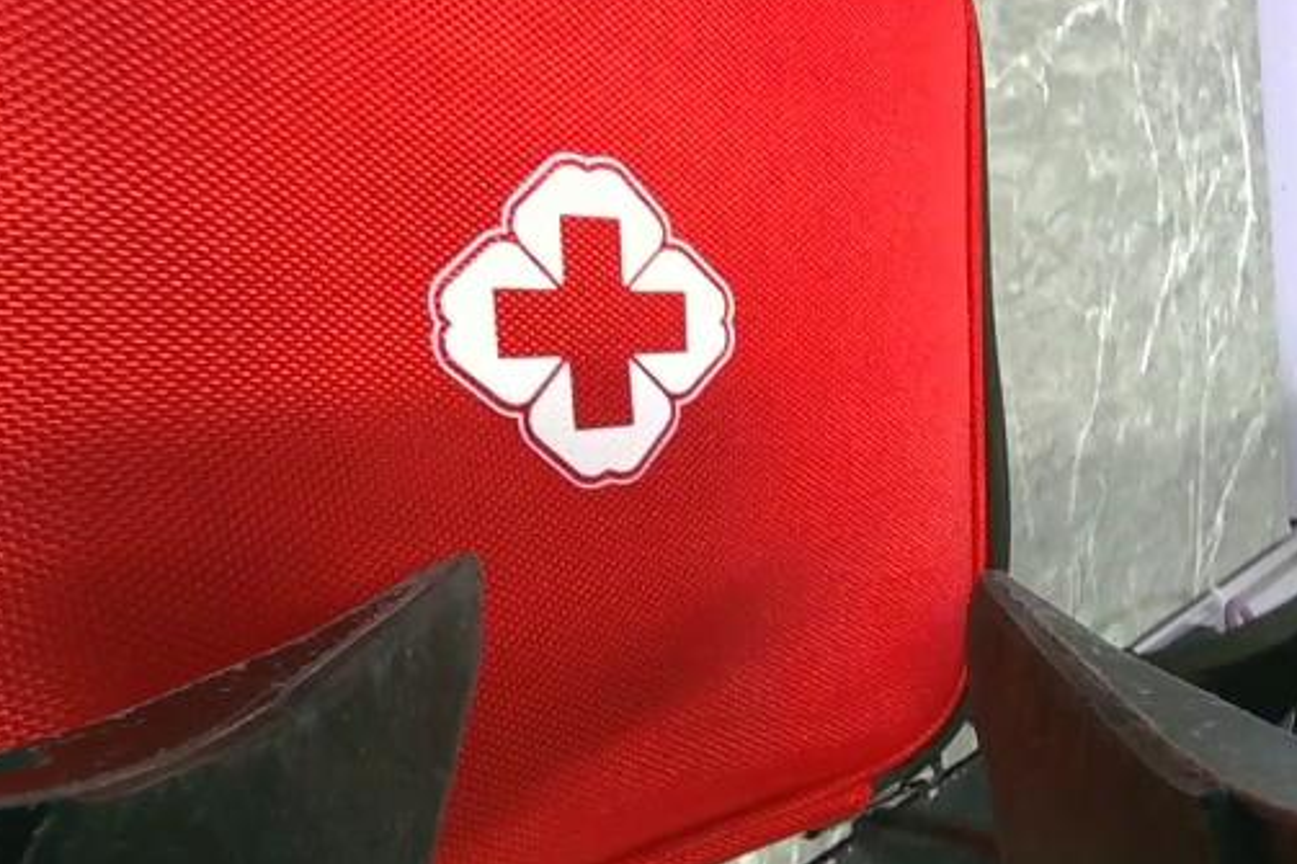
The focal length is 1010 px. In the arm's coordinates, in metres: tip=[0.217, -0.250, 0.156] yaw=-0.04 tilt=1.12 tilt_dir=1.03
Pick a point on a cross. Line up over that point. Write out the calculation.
Cross: at (596, 323)
Spot straight below the gripper: (557, 567)
Offset right in the image ≈ 0.007 m
Offset up in the image ≈ 0.045 m
Image right, in the arm's axes = (cos(yaw), sin(yaw)) = (cos(-0.04), sin(-0.04)) = (0.999, -0.040)
Image up, in the arm's axes = (-sin(yaw), cos(yaw)) = (0.040, 0.999)
Move = offset right × image right + offset up × image up = 0.007 × (0.999, -0.040) + 0.045 × (0.040, 0.999) = (0.009, 0.045) m
Goal = tip + move = (0.217, -0.250) + (0.009, 0.045) = (0.226, -0.205) m
Distance to move = √(0.009² + 0.045²) = 0.046 m
Lined up to begin with (within 0.02 m)? 0.046 ≥ 0.02, so no
